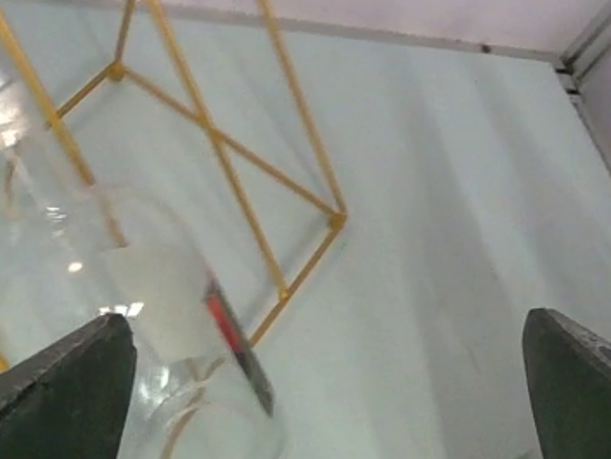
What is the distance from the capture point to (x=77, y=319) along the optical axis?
0.944 feet

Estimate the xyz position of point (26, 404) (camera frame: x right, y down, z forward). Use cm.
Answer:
(-3.7, 2.3, 9.9)

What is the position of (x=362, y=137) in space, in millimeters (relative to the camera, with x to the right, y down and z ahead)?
(48, -76, 616)

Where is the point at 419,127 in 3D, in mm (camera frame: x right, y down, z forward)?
(101, -89, 650)

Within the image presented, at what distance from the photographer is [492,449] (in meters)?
0.496

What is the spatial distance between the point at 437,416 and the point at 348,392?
65 mm

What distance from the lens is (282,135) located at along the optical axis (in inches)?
22.88

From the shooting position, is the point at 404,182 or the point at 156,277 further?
the point at 404,182

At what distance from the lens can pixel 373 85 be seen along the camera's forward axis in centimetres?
65.7

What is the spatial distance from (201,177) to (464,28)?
14.13 inches

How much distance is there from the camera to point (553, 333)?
0.421 ft

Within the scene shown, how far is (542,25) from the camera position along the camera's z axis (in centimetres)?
77.6

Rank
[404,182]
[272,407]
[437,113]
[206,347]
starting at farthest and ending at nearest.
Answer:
[437,113] → [404,182] → [272,407] → [206,347]

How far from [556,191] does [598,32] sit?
23.6 cm

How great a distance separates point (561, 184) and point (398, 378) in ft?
0.953

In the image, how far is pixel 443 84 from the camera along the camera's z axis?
699 millimetres

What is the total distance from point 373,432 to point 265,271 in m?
0.128

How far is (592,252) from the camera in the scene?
64.8 cm

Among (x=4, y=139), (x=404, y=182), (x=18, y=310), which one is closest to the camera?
(x=4, y=139)

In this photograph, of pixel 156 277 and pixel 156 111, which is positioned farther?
pixel 156 111

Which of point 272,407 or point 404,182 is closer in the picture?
point 272,407

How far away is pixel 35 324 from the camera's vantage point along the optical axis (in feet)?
0.943

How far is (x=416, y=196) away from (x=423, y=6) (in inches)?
8.41
